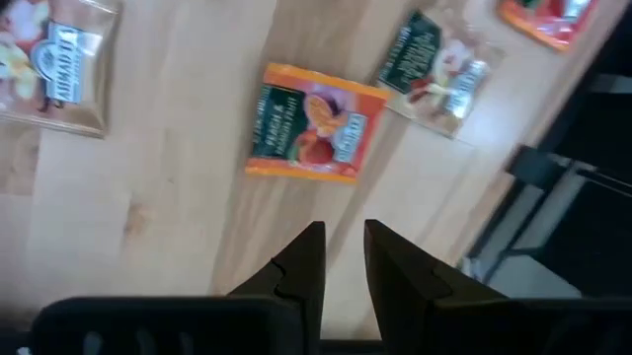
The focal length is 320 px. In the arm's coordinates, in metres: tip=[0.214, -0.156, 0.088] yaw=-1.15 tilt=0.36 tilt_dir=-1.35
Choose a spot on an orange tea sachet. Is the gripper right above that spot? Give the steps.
Orange tea sachet: at (313, 124)
Spot straight below the gripper: (278, 151)
Error right in the image ≈ 0.022 m
Error up in the image ≈ 0.014 m
Image right, in the arm's axes = (cos(yaw), sin(yaw)) = (cos(-1.15), sin(-1.15)) = (0.408, -0.913)
Image up, in the arm's axes = (-sin(yaw), cos(yaw)) = (0.913, 0.408)
Move = error right · image right + error up · image up = 0.022 · (0.408, -0.913) + 0.014 · (0.913, 0.408) = (0.022, -0.014) m
Goal = tip + move = (0.214, -0.156) + (0.022, -0.014) = (0.236, -0.170) m
Length of the move = √(0.022² + (-0.014)²) = 0.026 m
Lined up (within 0.02 m)? 0.026 ≥ 0.02, so no
